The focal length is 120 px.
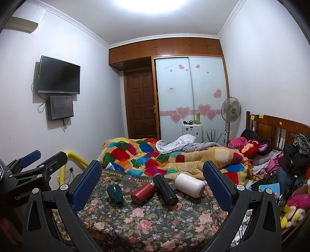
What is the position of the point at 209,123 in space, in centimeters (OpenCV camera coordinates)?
(118.3, -10.2, 221.0)

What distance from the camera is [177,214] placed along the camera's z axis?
1.227ft

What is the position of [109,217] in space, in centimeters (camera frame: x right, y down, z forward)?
(-17.1, 36.8, 37.5)

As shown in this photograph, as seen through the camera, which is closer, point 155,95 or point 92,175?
point 92,175

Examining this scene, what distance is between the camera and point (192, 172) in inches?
30.90

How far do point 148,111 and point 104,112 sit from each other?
3.729 feet

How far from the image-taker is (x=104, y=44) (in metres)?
2.031

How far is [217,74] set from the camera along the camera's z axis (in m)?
2.009

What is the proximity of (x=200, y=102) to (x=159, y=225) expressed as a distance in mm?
2260

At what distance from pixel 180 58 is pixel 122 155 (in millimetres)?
2160

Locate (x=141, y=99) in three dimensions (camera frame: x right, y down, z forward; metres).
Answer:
(-0.261, -0.739, 3.022)

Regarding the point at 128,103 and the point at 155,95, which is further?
the point at 128,103

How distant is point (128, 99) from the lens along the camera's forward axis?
3083 millimetres

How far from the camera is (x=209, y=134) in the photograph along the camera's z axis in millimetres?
2231

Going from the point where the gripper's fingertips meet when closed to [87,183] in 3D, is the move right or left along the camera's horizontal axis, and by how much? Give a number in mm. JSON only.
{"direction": "left", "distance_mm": 54}

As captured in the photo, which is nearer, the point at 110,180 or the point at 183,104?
the point at 110,180

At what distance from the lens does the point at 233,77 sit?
170.5 cm

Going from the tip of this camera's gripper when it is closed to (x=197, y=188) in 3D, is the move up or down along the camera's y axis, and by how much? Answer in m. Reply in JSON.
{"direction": "down", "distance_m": 0.213}

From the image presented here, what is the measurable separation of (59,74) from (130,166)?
135.3cm

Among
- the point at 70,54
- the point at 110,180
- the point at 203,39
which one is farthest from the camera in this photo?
the point at 203,39

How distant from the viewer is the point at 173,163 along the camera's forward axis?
93.5 centimetres

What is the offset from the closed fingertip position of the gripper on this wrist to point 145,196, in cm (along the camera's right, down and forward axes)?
(-2.6, 25.9, 33.3)

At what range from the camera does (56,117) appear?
105.7 centimetres

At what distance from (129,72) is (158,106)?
1415 millimetres

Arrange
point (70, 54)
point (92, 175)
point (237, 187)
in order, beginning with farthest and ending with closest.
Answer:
1. point (70, 54)
2. point (92, 175)
3. point (237, 187)

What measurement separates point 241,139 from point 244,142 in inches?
3.40

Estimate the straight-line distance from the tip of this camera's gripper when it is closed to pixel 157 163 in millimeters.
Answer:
882
